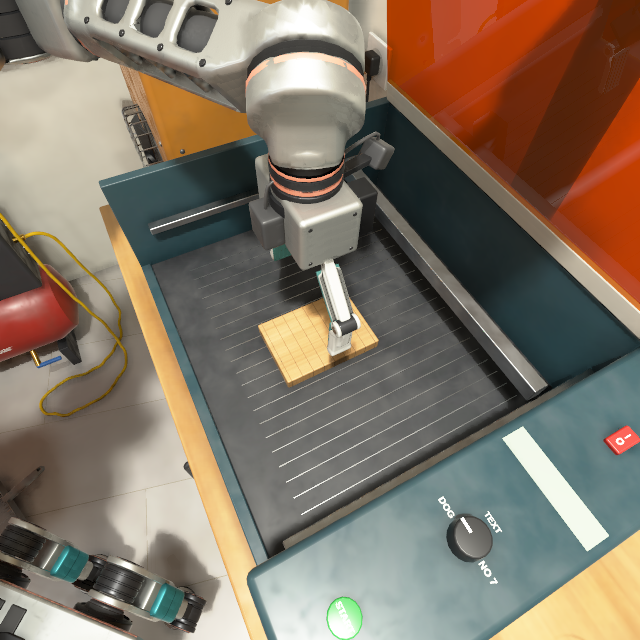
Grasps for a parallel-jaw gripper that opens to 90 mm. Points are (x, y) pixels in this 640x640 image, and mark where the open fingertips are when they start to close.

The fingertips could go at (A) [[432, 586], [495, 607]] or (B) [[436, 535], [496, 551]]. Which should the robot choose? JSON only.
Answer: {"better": "B", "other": "misses"}

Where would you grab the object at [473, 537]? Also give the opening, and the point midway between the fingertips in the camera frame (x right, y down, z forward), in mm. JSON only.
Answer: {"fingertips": [[450, 505], [483, 576]], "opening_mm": 52, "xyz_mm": [114, 170, 338]}

